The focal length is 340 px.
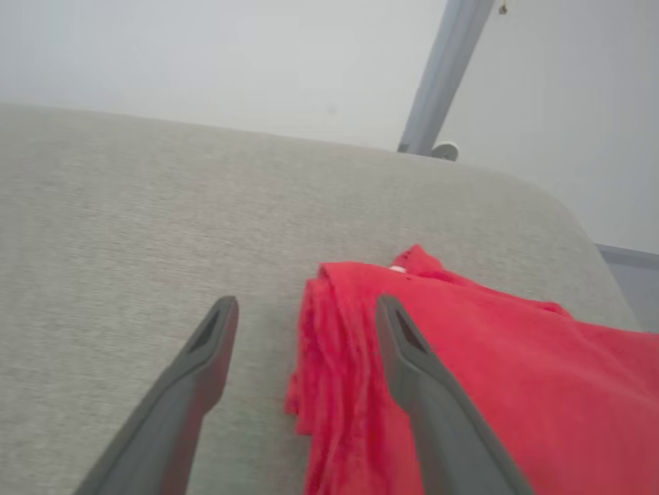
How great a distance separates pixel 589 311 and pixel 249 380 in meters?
0.244

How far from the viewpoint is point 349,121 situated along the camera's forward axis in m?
0.516

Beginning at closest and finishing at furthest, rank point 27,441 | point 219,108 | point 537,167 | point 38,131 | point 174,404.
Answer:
point 174,404 < point 27,441 < point 38,131 < point 219,108 < point 537,167

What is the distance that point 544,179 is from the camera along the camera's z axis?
0.681 meters

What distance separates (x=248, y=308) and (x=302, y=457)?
3.29 inches

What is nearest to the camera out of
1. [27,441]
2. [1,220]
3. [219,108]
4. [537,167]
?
[27,441]

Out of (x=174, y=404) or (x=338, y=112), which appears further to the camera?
(x=338, y=112)

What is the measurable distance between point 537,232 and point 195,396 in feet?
1.065

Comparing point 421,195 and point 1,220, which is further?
point 421,195

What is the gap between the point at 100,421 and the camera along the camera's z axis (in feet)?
0.475

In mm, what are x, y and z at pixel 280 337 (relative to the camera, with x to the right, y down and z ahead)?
(-28, 51, 191)

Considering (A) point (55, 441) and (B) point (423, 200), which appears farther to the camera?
(B) point (423, 200)

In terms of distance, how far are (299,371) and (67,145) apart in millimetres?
284

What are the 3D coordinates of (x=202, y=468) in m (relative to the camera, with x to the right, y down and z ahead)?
(-0.056, 0.098, 0.144)

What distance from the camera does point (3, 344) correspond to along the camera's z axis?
155 millimetres

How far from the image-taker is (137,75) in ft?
1.400

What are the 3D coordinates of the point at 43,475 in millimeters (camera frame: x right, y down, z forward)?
(-121, 97, 128)

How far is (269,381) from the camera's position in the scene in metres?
0.174

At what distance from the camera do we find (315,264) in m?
0.232

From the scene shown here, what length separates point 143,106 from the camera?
458 mm

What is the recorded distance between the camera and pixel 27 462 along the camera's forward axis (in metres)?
0.129

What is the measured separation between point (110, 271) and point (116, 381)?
0.232ft

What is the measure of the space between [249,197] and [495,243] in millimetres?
204
